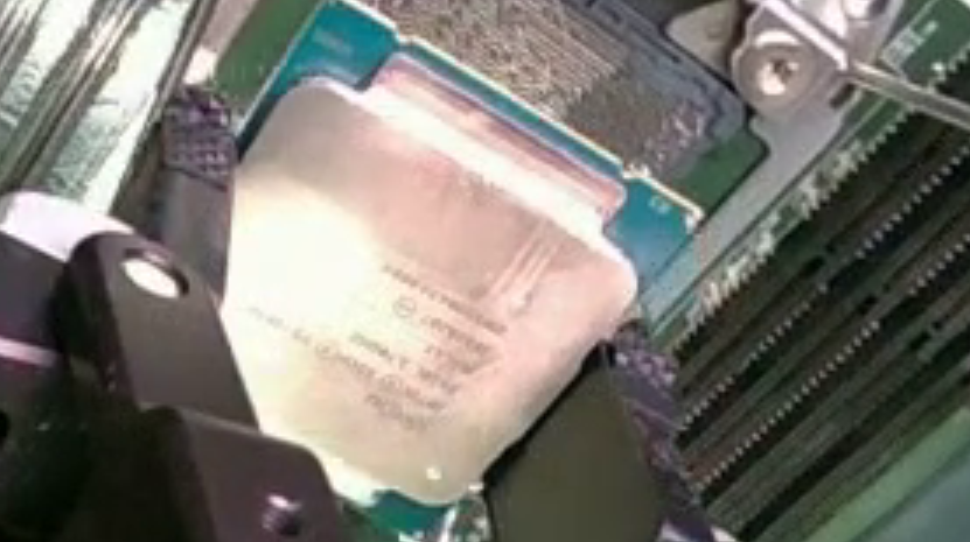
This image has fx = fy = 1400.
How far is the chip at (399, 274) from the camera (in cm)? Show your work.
Physical size ~ 4.2 cm
Opposite edges: (232, 176), (570, 375)
Apparent size = sqrt((570 - 232)**2 + (375 - 176)**2) = 392 px
Distance = focal length * physical size / apparent size = 1400 * 4.2 / 392 = 15.0 cm
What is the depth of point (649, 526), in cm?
12.9
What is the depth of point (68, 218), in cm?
12.2
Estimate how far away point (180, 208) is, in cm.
12.8
